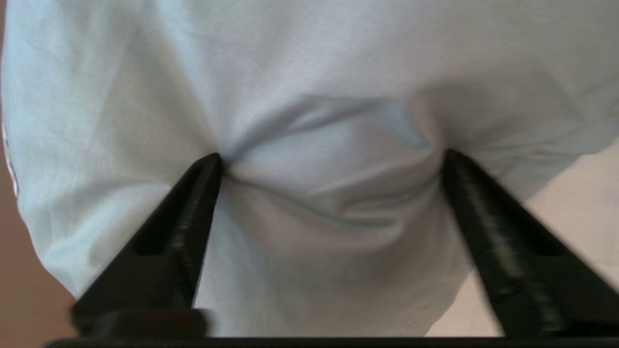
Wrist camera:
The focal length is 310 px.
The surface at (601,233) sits 0.16 m from the camera.
